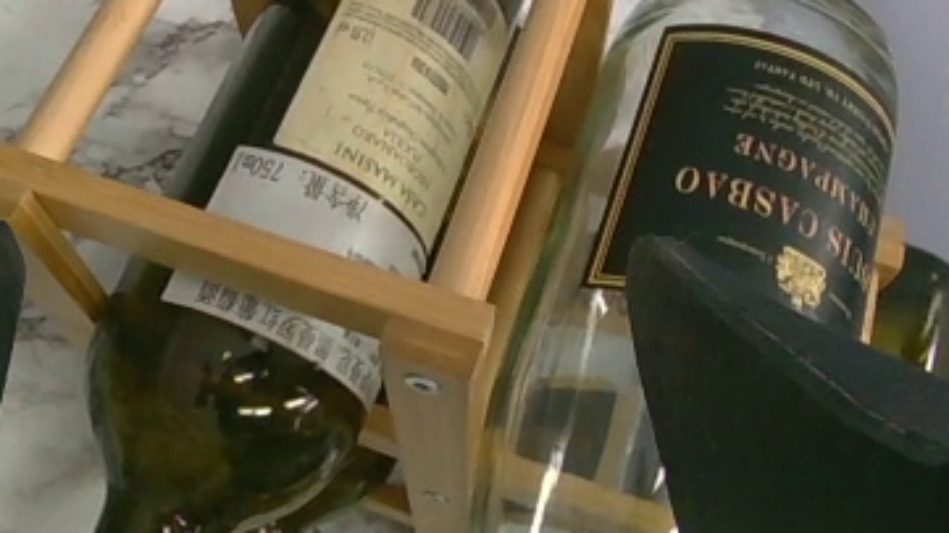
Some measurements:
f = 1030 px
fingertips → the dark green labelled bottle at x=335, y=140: 116 mm
